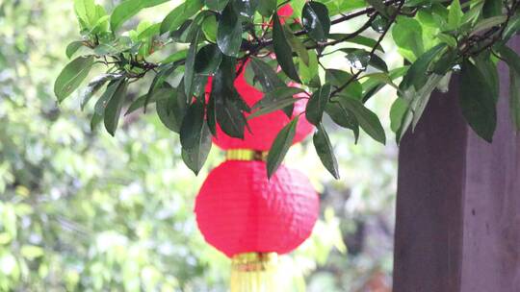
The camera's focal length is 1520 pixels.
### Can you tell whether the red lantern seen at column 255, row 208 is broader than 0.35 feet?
yes

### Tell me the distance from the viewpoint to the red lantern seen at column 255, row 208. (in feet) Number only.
9.3

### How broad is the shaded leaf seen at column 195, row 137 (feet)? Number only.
0.1

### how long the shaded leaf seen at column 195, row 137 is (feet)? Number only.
0.3

